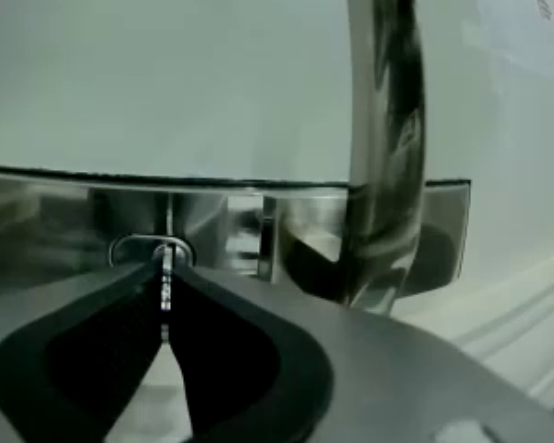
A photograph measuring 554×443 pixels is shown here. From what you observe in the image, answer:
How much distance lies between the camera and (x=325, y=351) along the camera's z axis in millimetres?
67

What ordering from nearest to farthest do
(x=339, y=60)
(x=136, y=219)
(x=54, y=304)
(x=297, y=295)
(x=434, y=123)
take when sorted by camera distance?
(x=54, y=304) < (x=297, y=295) < (x=136, y=219) < (x=339, y=60) < (x=434, y=123)

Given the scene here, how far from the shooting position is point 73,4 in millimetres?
86

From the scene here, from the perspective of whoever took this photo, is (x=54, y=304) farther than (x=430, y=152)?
No

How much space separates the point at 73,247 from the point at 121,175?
43 mm

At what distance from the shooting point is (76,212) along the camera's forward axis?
109 mm

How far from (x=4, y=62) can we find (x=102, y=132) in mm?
72

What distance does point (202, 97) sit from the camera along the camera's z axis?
4.92 inches

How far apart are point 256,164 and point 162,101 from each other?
5.8cm

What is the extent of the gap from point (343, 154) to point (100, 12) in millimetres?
155

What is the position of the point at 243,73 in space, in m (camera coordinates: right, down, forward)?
(-0.014, -0.074, 0.129)

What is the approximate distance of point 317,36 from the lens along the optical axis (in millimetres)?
138

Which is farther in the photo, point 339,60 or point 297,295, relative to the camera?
point 339,60

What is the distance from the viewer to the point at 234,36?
0.401ft

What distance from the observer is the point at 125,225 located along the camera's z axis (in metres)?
0.118

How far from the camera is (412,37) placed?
72 millimetres

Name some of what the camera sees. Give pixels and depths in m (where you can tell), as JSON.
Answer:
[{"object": "keyhole", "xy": [149, 249], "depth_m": 0.125}, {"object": "key", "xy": [167, 306]}, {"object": "shiny lock plate", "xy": [19, 225], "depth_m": 0.100}, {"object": "lever handle", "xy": [382, 104]}]

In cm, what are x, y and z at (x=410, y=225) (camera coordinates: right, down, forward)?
(4.0, 0.3, 8.9)
